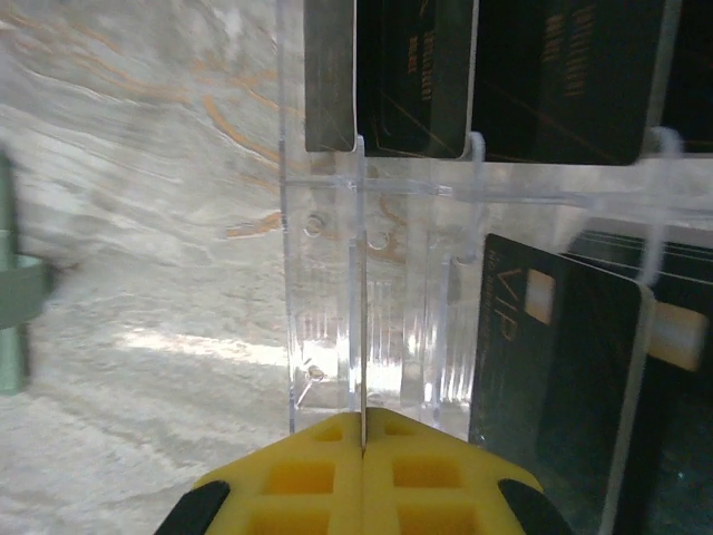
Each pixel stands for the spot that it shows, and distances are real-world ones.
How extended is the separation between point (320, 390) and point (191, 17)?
0.493 feet

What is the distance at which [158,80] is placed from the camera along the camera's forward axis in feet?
0.514

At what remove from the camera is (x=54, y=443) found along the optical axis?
0.646 ft

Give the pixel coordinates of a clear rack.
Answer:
(333, 290)

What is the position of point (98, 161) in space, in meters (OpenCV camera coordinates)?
(-0.099, -0.041, 0.165)

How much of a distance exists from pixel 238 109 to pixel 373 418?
0.123m

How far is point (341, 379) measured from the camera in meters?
0.184

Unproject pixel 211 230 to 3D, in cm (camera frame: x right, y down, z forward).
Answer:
(-5.7, -1.5, 17.0)

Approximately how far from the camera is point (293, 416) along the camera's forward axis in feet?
0.621

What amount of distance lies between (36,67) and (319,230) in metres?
0.118

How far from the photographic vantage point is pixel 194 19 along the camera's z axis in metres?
0.151

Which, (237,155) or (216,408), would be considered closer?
(237,155)

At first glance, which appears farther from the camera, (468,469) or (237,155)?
(237,155)

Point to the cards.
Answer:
(552, 356)

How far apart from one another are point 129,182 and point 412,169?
0.108m

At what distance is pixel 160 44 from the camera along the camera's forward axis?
0.154 metres

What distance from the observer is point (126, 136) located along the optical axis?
0.532 ft

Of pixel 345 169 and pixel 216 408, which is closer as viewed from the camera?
pixel 345 169

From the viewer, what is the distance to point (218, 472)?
0.068 metres
